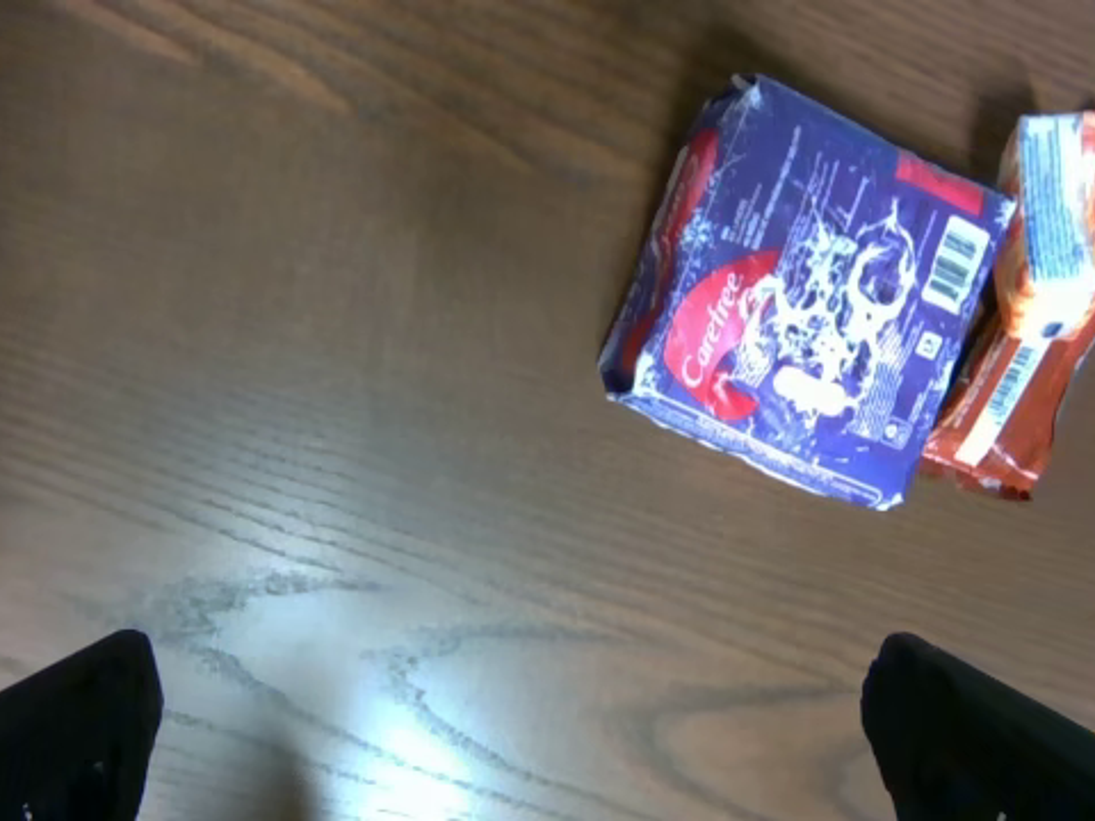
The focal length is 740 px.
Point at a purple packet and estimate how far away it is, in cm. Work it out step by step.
Pixel: (785, 340)
Edges: (739, 457), (869, 133)
Apparent span = sqrt((869 - 739)^2 + (457 - 133)^2) = 349 px
Real span: about 12.4 cm
Distance from the camera = focal length * real span / apparent span = 740 * 12.4 / 349 = 26.3 cm
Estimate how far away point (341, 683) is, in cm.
31.5
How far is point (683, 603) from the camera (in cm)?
32.9
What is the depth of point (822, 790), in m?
0.348
